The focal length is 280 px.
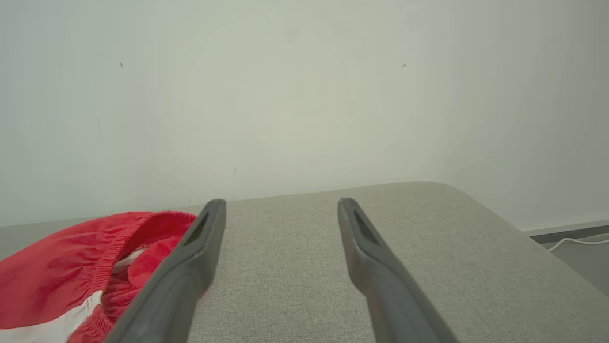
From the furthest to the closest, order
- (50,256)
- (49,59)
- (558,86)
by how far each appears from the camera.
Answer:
(558,86) > (49,59) > (50,256)

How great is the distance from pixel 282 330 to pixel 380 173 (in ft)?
1.602

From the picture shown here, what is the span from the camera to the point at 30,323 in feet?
0.732

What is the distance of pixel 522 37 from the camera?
23.85 inches

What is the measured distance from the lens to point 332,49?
0.560 m

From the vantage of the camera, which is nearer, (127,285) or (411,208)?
(127,285)

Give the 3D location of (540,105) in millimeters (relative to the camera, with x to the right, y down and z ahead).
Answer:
(552, -154, 675)

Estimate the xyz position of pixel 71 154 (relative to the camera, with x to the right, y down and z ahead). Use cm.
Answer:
(-48.9, -3.5, 56.0)

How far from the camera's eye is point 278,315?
0.271 metres

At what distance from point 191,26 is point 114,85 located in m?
0.189

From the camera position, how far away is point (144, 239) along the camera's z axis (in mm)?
316

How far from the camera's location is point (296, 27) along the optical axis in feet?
1.759

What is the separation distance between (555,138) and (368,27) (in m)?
0.563

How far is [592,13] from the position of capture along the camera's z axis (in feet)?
1.996

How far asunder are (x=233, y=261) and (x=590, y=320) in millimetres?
373

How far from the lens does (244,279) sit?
31.0 cm

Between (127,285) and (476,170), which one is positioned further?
(476,170)

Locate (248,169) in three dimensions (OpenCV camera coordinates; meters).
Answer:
(-0.125, -0.003, 0.630)

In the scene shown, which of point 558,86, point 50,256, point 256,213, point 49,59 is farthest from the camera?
point 558,86

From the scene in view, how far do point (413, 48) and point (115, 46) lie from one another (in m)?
0.574

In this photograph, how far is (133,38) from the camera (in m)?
0.500

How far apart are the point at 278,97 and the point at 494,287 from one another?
0.465 meters

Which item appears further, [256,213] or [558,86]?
[558,86]
